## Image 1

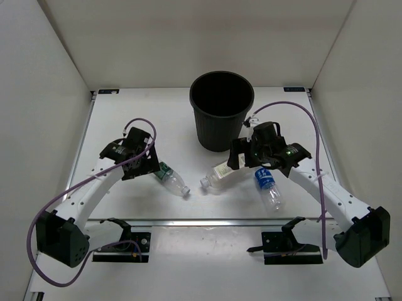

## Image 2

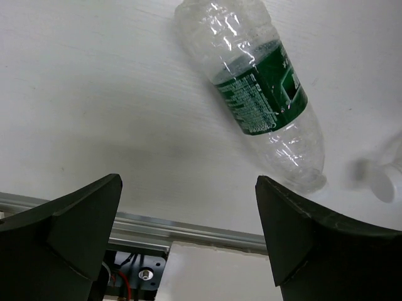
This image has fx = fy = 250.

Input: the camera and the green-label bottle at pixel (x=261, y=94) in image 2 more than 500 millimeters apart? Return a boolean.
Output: False
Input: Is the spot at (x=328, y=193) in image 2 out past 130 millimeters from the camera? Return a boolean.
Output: True
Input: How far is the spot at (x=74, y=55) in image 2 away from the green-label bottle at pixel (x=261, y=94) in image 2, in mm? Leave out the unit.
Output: 169
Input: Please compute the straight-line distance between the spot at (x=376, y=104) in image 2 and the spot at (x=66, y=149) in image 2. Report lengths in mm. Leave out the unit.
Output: 333
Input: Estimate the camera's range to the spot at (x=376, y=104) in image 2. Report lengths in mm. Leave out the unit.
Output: 258
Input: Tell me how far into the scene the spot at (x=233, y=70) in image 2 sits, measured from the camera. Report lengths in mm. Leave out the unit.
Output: 183
